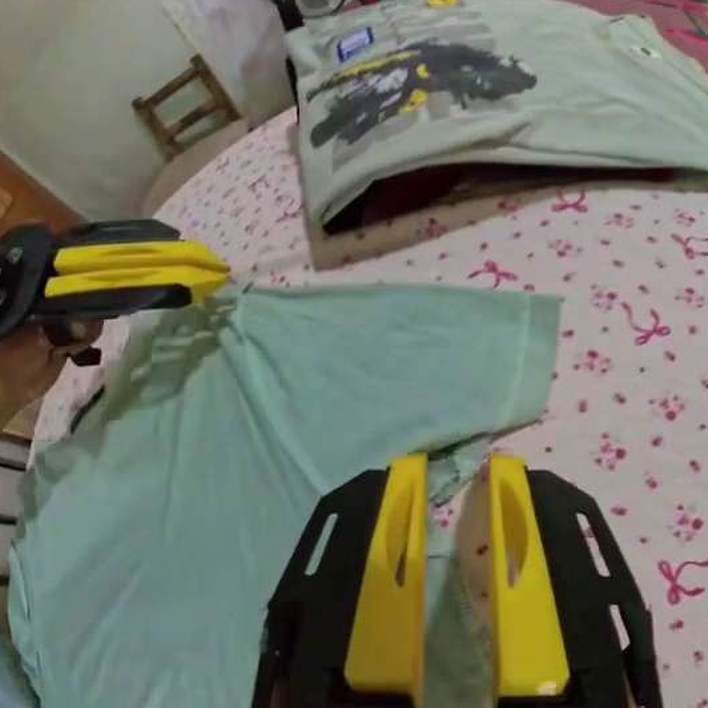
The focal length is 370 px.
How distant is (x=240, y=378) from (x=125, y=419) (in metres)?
0.16

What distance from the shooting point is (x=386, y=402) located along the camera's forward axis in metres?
0.24

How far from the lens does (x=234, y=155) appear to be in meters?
0.55

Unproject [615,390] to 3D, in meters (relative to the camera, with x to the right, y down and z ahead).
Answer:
(0.156, 0.014, 0.188)

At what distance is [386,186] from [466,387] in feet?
0.65

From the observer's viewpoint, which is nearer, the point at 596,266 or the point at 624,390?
the point at 624,390

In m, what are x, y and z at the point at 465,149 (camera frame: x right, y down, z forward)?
(0.067, -0.145, 0.239)

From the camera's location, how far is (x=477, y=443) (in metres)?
0.20

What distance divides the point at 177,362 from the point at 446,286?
0.25 metres

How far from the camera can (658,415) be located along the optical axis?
169mm

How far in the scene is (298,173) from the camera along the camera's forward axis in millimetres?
433

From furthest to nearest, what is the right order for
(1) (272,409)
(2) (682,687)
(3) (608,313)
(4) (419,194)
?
(4) (419,194) > (1) (272,409) > (3) (608,313) > (2) (682,687)

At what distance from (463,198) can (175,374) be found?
0.30 meters

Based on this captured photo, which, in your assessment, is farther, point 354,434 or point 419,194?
point 419,194

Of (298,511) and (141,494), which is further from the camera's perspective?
(141,494)

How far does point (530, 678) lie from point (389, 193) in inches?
13.46

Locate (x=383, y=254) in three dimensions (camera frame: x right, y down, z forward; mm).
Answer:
(22, -82, 311)

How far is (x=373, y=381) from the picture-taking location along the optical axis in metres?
0.25

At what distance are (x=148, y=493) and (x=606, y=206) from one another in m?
0.45

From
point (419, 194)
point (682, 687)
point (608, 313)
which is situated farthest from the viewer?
point (419, 194)

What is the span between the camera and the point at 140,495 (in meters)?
0.30

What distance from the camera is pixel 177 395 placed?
13.03 inches

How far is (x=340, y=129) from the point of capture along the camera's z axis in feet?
0.92
